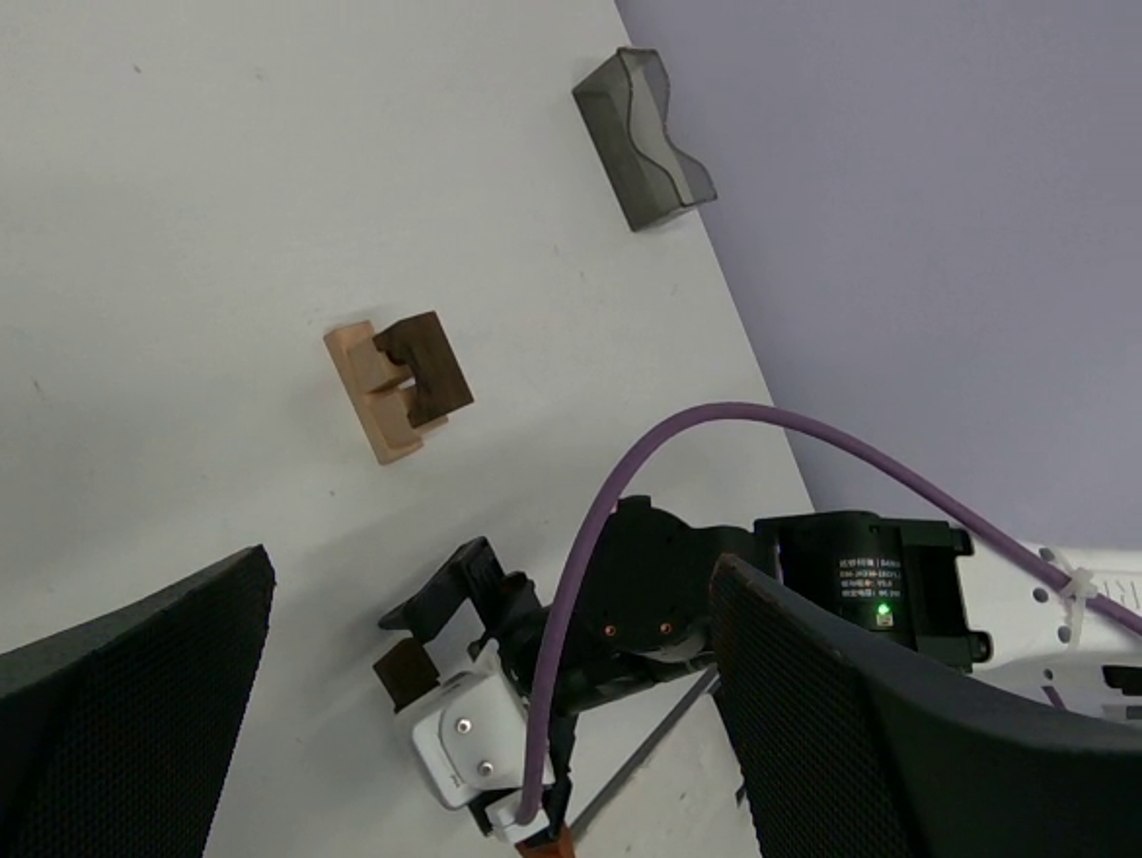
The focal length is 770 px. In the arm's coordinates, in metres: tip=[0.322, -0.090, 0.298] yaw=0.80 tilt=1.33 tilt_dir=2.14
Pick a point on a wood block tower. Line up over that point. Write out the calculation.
Wood block tower: at (396, 387)
Where the gripper would land: (89, 671)
Gap right in the image ≈ 0.134 m
Gap up in the image ≈ 0.180 m
Image right, in the arm's axes = (cos(yaw), sin(yaw)) = (cos(0.80), sin(0.80)) = (0.697, 0.717)
Image up, in the arm's axes = (-sin(yaw), cos(yaw)) = (-0.717, 0.697)
Move = gap right × image right + gap up × image up = 0.134 × (0.697, 0.717) + 0.180 × (-0.717, 0.697) = (-0.036, 0.222) m
New position = tip + move = (0.322, -0.090) + (-0.036, 0.222) = (0.286, 0.132) m
Distance to move = √((-0.036)² + 0.222²) = 0.225 m
Already lined up (within 0.02 m)? 0.225 ≥ 0.02, so no
